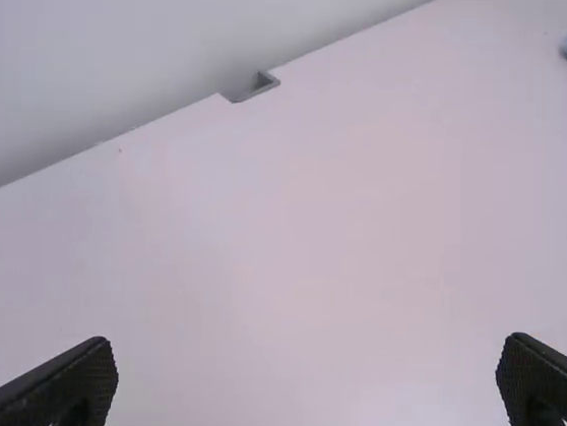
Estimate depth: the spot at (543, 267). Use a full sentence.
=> The distance between the lens and the spot at (543, 267) is 11.5 inches.
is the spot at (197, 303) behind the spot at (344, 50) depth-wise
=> nope
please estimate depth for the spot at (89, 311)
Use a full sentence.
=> The z-distance from the camera to the spot at (89, 311) is 10.8 inches.
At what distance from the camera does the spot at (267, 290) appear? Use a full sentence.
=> Looking through the camera, the spot at (267, 290) is about 11.1 inches away.
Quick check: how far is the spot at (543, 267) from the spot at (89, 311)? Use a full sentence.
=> The real-world distance between the spot at (543, 267) and the spot at (89, 311) is approximately 13.0 inches.
